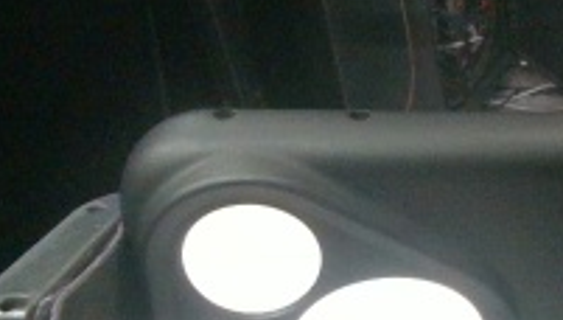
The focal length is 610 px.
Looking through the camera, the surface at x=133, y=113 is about 151.9 centimeters away.
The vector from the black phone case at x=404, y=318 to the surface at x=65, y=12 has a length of 138.2 centimeters.
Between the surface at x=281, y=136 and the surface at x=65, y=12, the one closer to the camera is the surface at x=281, y=136.
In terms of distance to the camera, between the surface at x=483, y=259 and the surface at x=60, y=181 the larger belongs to the surface at x=60, y=181.
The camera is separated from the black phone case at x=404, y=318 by 8.1 centimeters.
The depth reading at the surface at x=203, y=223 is 7.7 centimeters.
